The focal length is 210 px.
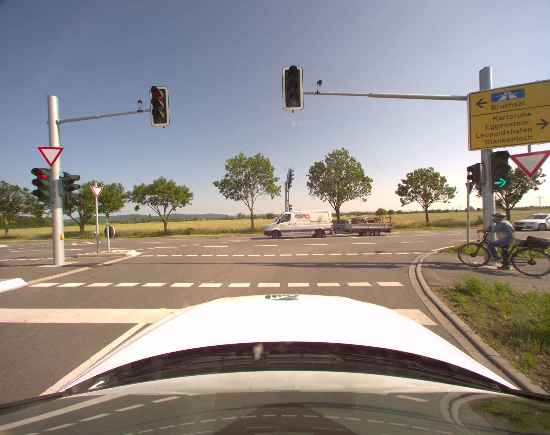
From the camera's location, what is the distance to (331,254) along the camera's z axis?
27.8 feet

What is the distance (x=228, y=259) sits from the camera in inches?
315

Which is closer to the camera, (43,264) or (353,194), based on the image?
(43,264)

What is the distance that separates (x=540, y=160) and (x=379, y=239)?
918 cm

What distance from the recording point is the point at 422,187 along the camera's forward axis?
3174 cm

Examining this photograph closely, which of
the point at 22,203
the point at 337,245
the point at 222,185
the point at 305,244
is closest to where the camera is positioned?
the point at 337,245

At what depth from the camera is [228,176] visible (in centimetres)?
3105

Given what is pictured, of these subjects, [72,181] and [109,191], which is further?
[109,191]

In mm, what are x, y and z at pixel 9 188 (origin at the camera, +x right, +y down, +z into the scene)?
(-47694, -4790, 36379)

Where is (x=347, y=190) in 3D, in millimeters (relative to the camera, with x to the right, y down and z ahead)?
(10866, -3986, 32757)

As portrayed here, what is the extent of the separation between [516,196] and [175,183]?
180 feet

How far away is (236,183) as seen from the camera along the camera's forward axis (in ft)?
112

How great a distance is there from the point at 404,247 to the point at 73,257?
15.8 metres

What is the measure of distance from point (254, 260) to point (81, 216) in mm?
41810

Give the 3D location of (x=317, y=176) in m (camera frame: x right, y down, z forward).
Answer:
(6.54, -6.59, 34.39)

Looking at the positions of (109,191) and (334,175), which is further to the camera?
(109,191)

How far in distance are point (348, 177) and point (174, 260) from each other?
28.6 m

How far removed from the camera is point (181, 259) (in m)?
8.27

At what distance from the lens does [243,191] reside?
106ft

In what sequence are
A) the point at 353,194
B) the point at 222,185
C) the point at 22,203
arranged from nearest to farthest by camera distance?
the point at 353,194 < the point at 222,185 < the point at 22,203

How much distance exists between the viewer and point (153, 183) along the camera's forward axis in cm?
3116

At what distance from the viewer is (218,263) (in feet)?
23.7

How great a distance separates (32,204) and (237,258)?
45.6 metres
